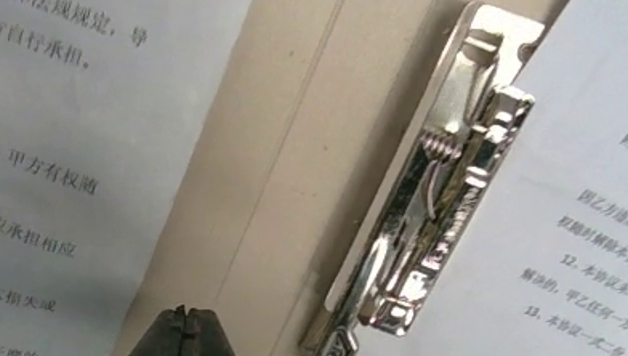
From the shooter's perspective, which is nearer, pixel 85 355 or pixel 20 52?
pixel 20 52

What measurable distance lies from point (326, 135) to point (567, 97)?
2.31 inches

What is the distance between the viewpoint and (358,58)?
0.537 ft

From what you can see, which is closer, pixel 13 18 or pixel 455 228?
pixel 13 18

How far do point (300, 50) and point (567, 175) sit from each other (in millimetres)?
76

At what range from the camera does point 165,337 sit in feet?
0.388

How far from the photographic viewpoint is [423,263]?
182mm

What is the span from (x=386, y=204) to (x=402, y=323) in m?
0.036

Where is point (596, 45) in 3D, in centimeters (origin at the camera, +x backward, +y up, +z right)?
(-17.4, 3.0, 6.4)

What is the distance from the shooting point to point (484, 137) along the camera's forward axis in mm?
173

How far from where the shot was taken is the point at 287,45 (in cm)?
16.0

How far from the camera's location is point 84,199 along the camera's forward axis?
16.0 centimetres

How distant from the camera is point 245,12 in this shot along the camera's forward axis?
15.5 cm

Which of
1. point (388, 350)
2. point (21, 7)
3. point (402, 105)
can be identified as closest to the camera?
point (21, 7)

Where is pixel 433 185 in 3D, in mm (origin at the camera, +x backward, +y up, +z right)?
(-174, -2, 28)

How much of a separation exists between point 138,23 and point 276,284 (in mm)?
73

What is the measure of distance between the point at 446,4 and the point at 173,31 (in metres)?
0.061

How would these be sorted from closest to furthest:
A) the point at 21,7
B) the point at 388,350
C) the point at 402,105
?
1. the point at 21,7
2. the point at 402,105
3. the point at 388,350

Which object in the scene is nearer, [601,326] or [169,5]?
[169,5]

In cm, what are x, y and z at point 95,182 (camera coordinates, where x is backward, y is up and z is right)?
(-16.0, -0.1, -5.2)

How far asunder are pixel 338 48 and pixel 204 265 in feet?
0.202

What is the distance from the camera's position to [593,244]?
0.193 metres

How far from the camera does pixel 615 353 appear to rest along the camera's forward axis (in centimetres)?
20.6
